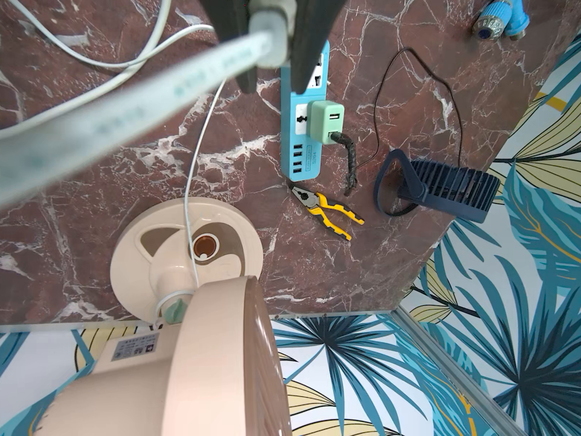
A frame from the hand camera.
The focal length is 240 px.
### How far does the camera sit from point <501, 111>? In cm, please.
51.3 centimeters

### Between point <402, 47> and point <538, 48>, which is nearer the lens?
point <402, 47>

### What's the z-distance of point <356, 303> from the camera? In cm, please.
62.7 centimeters

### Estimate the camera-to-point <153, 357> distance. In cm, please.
22.1 centimeters

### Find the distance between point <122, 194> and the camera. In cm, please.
29.1 centimeters

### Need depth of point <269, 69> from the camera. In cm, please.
30.2 centimeters

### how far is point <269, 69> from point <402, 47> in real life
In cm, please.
20.2 centimeters

